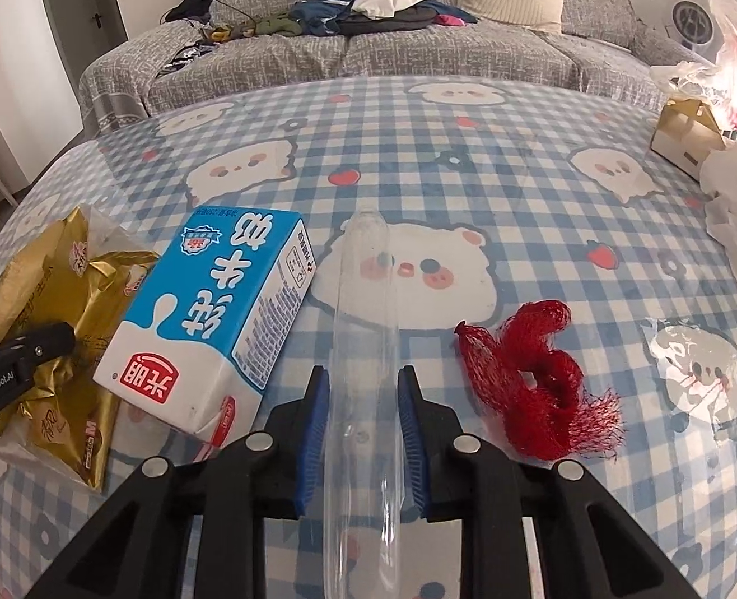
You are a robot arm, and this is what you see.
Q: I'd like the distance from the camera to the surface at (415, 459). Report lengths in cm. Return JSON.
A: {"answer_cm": 7.6}
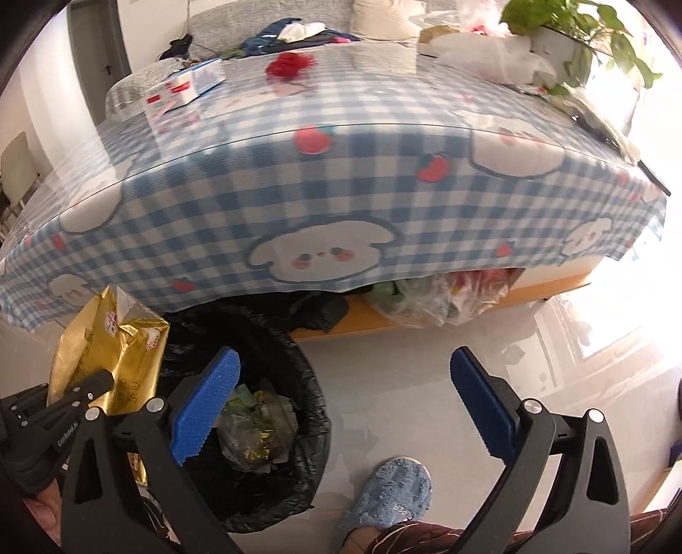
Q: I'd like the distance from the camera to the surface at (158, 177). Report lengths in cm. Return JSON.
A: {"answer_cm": 13.0}
